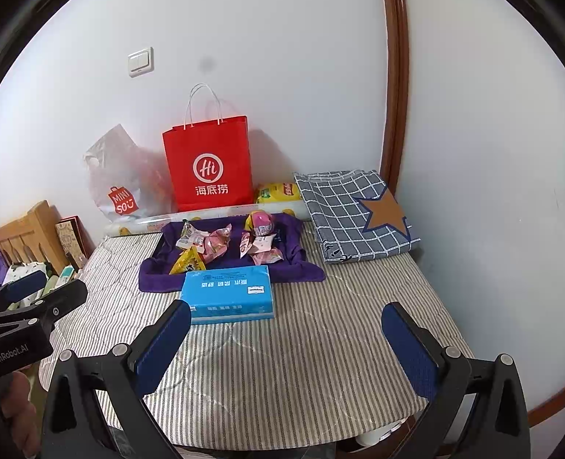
Query: Quick one: how much further out is the folded checked cloth @ [355, 212] than the point at [319, 376]? I need it in inches.
Result: 11.6 inches
Query: Can you tell how far the red paper bag @ [209, 165] is from the camera? I need it in inches.
Result: 21.9 inches
Query: How far apart are the point at [350, 273] and the blue tissue pack @ [229, 294] in real space, point to point? I need it in inches.
Result: 10.1 inches
Query: Can you see whether the purple cloth @ [158, 276] or the blue tissue pack @ [229, 294] is farther from the camera?
Result: the purple cloth
Query: camera to the point at [349, 394] longer than camera to the striped table @ [300, 355]? Write 1 for yes and 0 for no.
Result: 0
